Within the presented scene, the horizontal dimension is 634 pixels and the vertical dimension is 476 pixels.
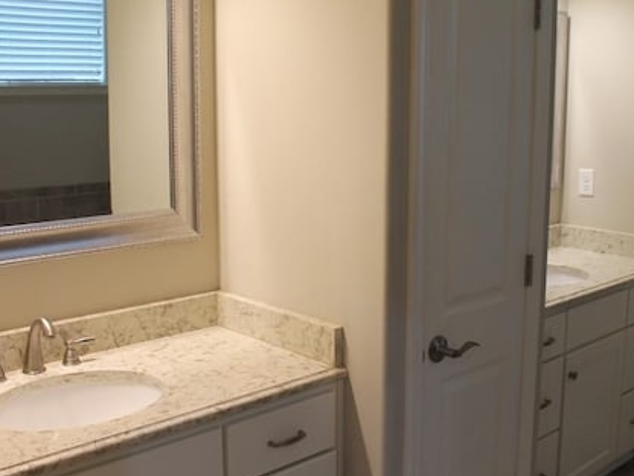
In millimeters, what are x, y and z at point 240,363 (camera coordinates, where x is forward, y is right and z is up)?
(2080, -201, -331)

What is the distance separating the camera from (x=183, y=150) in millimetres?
2292

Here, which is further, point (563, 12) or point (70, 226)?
point (563, 12)

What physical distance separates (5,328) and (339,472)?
36.7 inches

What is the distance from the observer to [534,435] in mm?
2405

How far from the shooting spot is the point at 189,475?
1767mm

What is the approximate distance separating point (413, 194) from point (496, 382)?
698 mm

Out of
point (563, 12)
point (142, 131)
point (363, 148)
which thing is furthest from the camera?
point (563, 12)

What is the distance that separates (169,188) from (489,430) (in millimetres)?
1174

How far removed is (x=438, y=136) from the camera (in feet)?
6.35

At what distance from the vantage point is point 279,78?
2095 millimetres

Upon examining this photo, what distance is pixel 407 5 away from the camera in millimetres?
1814

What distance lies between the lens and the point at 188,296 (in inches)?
93.9

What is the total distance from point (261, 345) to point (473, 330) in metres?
0.60

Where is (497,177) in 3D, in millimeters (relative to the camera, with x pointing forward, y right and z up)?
(2120, 499, 166)

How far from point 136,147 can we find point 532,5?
3.85 ft

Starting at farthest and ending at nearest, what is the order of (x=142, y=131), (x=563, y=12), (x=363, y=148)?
(x=563, y=12), (x=142, y=131), (x=363, y=148)

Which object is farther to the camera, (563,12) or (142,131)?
(563,12)

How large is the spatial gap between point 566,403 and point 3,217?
77.4 inches

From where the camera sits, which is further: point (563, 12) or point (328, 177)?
point (563, 12)

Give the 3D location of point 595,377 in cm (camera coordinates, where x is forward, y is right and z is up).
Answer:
(291, 106, -53)

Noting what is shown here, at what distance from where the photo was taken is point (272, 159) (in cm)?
216

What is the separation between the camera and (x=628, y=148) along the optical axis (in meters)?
3.25
